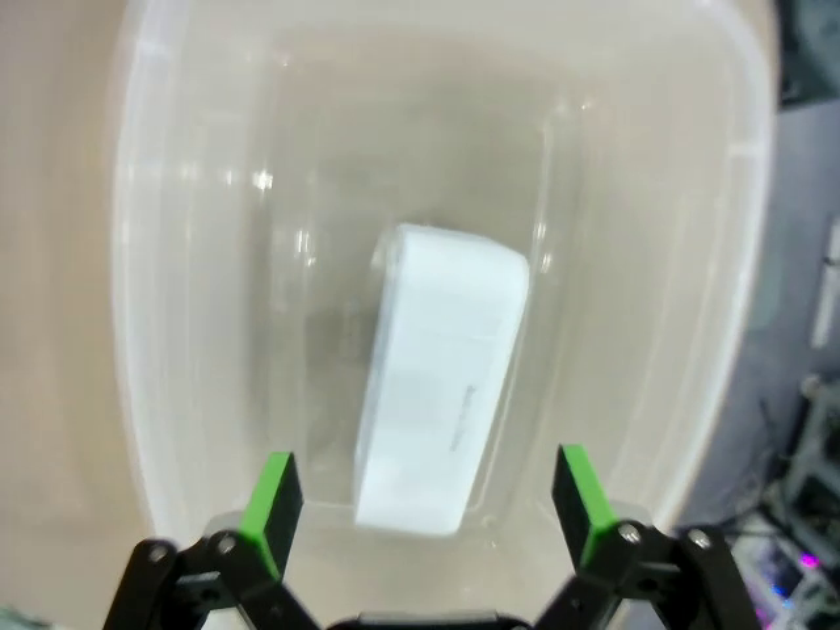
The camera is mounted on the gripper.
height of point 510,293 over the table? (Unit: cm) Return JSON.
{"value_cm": 7.4}
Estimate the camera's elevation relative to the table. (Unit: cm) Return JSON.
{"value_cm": 23.2}
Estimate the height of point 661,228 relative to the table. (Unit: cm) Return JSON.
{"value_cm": 4.7}
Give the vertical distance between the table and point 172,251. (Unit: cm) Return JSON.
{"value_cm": 0.0}
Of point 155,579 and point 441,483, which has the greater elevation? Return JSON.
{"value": "point 155,579"}
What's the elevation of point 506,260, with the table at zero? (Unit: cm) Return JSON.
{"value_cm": 6.8}
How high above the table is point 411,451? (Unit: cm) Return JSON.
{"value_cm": 7.6}
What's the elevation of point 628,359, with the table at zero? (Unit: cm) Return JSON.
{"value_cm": 4.2}
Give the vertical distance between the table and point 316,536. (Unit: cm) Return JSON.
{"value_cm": 0.0}
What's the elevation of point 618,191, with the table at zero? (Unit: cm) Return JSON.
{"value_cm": 1.6}
